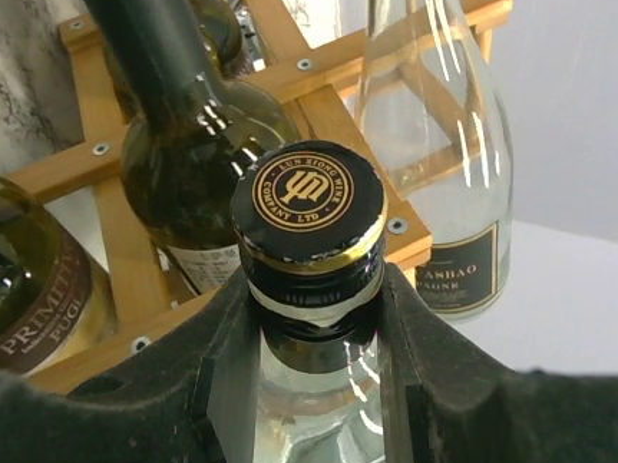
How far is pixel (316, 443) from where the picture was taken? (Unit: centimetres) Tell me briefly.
The estimated depth of pixel (316, 443) from the camera is 16.5 cm.
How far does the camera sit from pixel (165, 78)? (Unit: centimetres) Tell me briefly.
From the viewpoint of this photo, pixel (165, 78) is 18.1 cm away.
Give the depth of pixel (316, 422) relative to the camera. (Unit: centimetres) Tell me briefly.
Relative to the camera, pixel (316, 422) sits at a depth of 16.0 cm.
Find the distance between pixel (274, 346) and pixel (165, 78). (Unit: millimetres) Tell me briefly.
Between pixel (274, 346) and pixel (165, 78), the distance is 99 mm.
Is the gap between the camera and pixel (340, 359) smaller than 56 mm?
No
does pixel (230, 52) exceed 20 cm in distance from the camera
Yes
